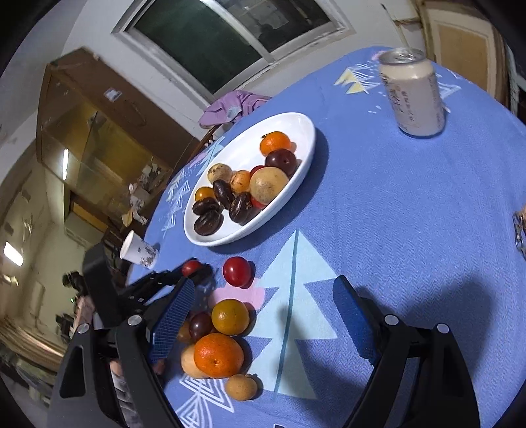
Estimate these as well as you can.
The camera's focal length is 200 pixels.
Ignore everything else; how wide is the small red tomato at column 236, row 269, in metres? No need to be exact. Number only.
0.03
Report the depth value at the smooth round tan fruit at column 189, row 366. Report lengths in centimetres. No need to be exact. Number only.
17
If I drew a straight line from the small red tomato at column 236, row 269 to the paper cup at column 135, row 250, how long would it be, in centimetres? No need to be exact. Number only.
33
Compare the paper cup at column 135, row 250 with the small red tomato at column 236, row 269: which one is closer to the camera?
small red tomato
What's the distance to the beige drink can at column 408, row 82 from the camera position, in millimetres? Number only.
114
